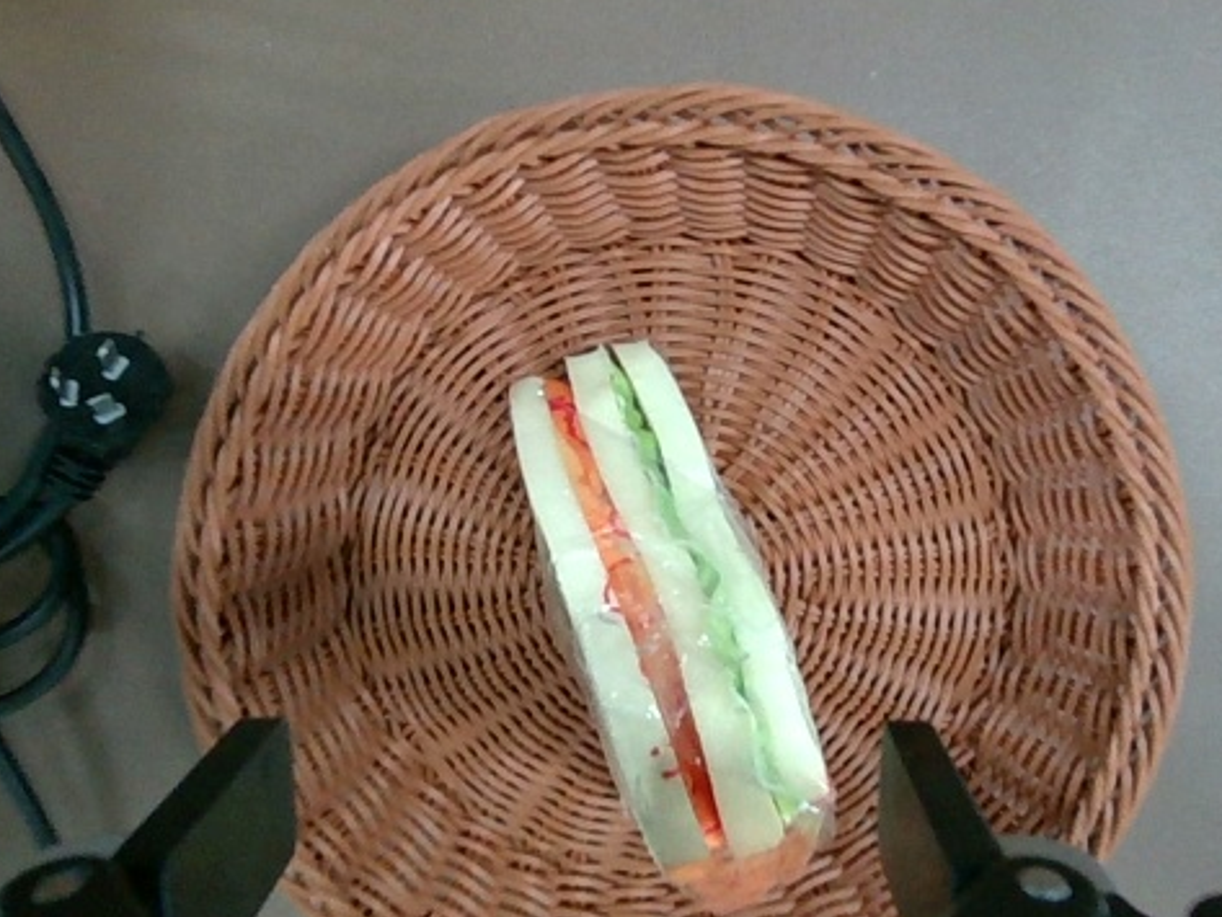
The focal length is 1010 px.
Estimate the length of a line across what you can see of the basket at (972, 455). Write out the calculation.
Physical size ~ 28.9 cm
Edges: (174, 556), (1189, 556)
Size in the image = 1189 - 174 = 1015 px
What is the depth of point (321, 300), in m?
0.28
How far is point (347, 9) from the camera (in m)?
0.32
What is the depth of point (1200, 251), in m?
0.33
